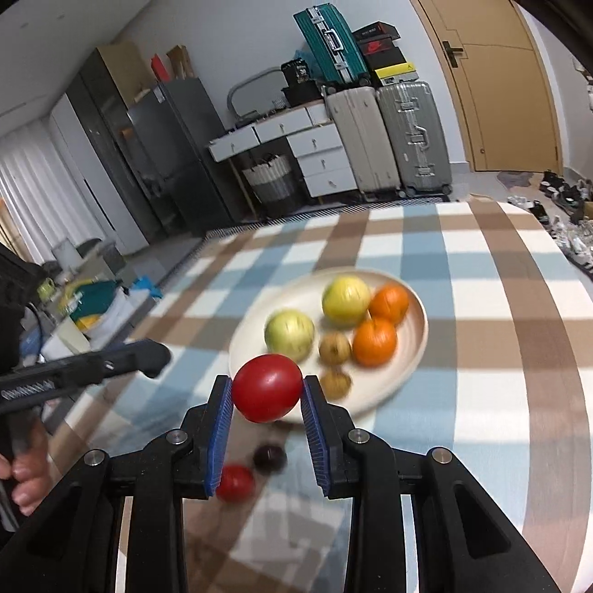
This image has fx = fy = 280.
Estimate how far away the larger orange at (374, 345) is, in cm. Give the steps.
Physical size ~ 4.2 cm
Endpoints: (374, 317), (374, 366)
Size in pixels = 366 - 317 = 49 px
Depth = focal length * physical size / size in pixels = 280 * 4.2 / 49 = 24.0 cm
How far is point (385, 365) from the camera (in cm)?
23.2
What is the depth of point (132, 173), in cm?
246.2
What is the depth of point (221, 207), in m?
2.224
